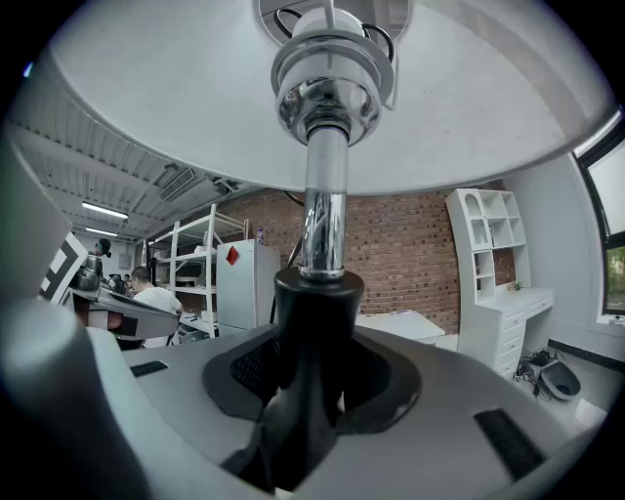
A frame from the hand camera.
### Which one is less deep in the scene, the spot at [328, 167] or the spot at [415, 239]?
The spot at [328, 167]

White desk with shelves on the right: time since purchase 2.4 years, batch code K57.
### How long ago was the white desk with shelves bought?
2.4 years ago

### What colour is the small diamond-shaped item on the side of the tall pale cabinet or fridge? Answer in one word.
Red

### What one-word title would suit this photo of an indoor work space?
Workshop

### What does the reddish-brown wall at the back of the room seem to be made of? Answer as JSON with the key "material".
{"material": "brick"}

### For this image, determine the depth of the spot at [226, 237].
7.0 ft

### depth from camera for the spot at [241, 291]
4.1 ft

### Find the depth of the chrome stem seen at [321, 216].
0.2 ft

